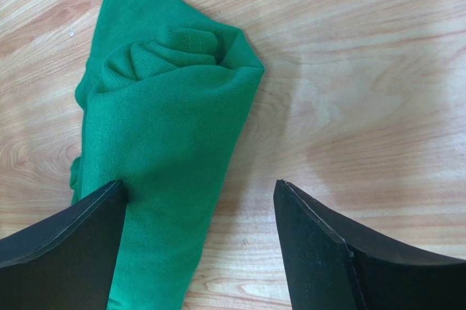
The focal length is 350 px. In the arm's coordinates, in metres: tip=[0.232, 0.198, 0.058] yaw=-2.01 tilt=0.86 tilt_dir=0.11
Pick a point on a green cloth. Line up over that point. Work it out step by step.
Green cloth: pixel (167, 89)
Where the gripper would land: (216, 183)
Gap right in the image ≈ -0.016 m
Gap up in the image ≈ 0.043 m
Image right, in the arm's axes = (cos(yaw), sin(yaw)) = (cos(-2.01), sin(-2.01)) = (-0.425, -0.905)
Image up, in the arm's axes = (-sin(yaw), cos(yaw)) = (0.905, -0.425)
Move = gap right * image right + gap up * image up = -0.016 * (-0.425, -0.905) + 0.043 * (0.905, -0.425) = (0.046, -0.004) m
Target = tip + move = (0.232, 0.198) + (0.046, -0.004) = (0.278, 0.194) m
Length of the move = sqrt(0.046^2 + (-0.004)^2) = 0.046 m
Already lined up (within 0.02 m)? 0.046 >= 0.02, so no
